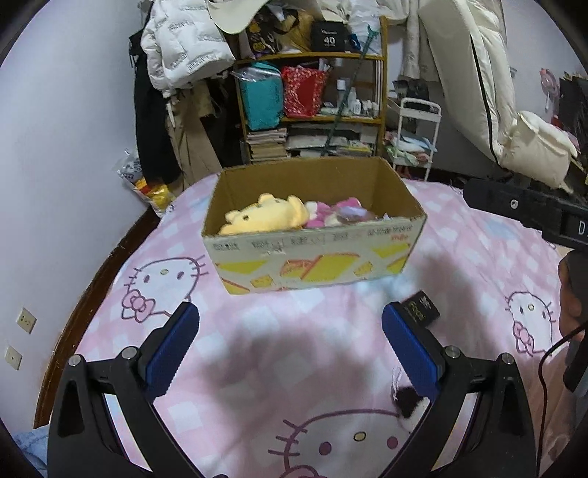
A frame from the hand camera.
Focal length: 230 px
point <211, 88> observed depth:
91.5cm.
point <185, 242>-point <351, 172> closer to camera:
Point <351, 172>.
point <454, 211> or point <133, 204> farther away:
Point <133, 204>.
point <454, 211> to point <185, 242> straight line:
54.8cm.
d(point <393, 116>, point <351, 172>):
89.7cm.
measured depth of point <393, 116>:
93.3cm.
